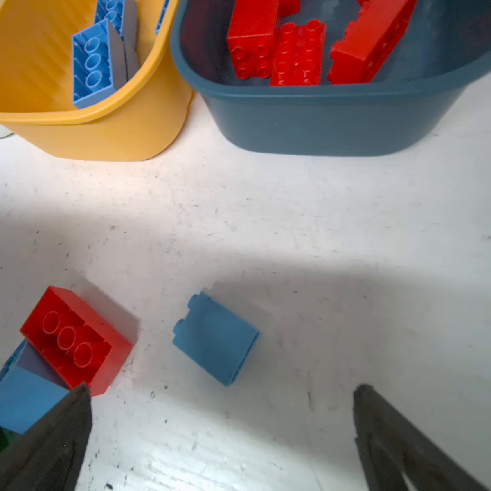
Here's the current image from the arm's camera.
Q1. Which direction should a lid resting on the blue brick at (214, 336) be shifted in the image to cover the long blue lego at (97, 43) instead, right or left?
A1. left

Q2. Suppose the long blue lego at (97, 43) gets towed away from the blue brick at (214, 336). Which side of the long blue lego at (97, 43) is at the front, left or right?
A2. left

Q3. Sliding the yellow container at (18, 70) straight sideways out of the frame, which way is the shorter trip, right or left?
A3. left

